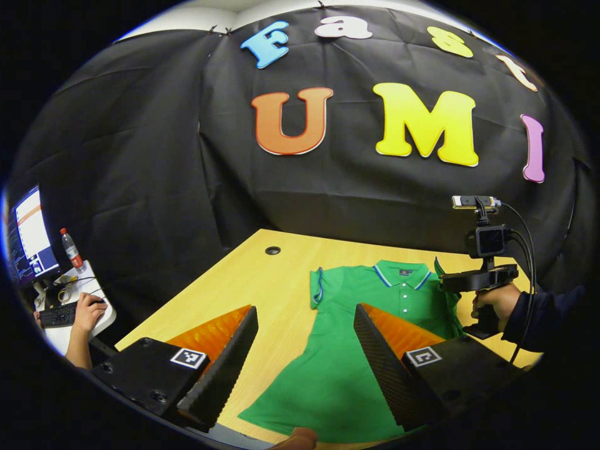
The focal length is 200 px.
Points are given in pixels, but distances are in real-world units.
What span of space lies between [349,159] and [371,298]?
464 millimetres

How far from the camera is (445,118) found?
40.3 centimetres

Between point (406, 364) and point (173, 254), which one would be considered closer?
point (406, 364)

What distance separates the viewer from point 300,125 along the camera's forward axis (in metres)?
0.607

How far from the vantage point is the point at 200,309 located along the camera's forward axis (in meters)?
0.406

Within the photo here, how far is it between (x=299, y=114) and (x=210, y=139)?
36.8 centimetres

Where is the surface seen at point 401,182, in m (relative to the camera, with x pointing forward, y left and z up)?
(0.542, -0.308, 0.148)

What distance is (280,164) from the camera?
26.67 inches

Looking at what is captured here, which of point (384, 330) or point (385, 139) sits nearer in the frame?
point (384, 330)

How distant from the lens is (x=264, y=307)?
423 millimetres

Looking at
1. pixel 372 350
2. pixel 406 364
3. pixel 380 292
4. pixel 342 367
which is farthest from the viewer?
pixel 380 292

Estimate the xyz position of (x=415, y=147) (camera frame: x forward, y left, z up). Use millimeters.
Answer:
(486, -342, 269)

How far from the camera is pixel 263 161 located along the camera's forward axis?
69.7 cm

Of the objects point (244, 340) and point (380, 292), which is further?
point (380, 292)

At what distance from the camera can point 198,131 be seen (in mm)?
667

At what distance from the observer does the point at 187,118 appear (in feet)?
1.998

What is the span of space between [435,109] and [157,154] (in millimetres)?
975

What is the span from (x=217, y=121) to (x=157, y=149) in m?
0.265

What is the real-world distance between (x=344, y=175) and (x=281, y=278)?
0.406 m

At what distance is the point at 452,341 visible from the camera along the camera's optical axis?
60 millimetres

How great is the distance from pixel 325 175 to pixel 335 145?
0.388 ft

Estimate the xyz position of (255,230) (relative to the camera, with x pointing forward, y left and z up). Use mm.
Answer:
(842, 192, -26)

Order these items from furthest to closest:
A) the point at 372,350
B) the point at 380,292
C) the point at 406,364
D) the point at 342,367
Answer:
the point at 380,292 → the point at 342,367 → the point at 372,350 → the point at 406,364
